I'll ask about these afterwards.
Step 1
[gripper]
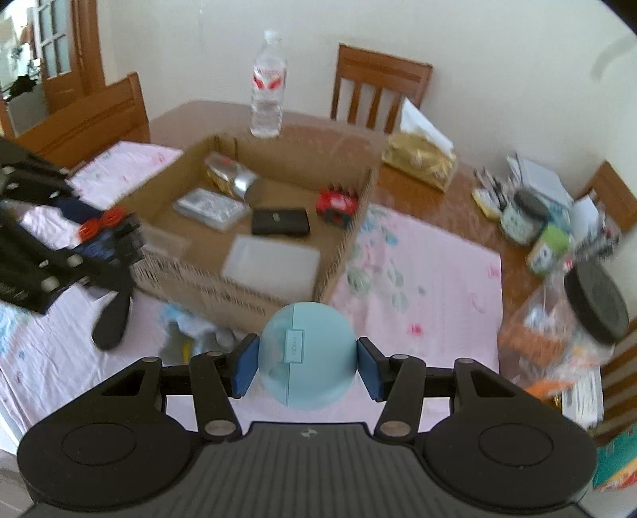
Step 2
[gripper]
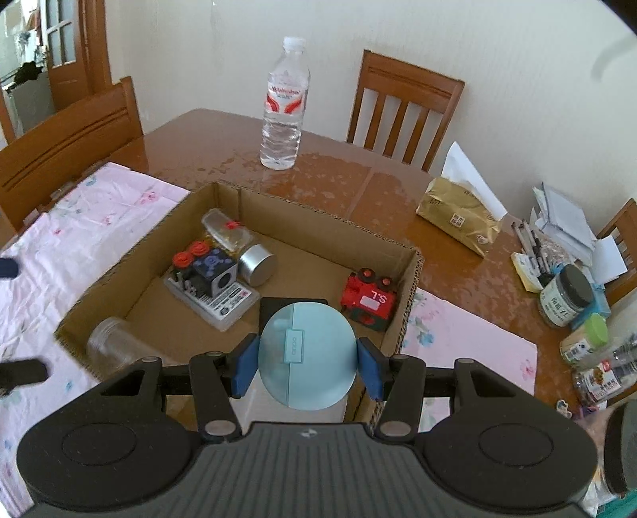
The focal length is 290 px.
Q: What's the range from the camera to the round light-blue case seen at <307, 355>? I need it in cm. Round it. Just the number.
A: 13
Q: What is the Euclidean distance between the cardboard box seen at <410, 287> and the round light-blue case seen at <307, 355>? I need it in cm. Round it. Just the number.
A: 17
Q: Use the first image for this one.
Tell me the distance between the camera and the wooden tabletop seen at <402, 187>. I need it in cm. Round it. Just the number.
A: 48
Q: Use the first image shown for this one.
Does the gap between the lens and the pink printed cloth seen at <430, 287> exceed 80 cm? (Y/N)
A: N
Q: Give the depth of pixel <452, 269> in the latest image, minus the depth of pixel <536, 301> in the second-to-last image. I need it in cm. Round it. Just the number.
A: 12
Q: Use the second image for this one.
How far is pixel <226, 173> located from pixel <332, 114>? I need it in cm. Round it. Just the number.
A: 88
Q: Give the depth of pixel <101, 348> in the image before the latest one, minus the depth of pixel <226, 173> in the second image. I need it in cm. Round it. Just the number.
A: -22
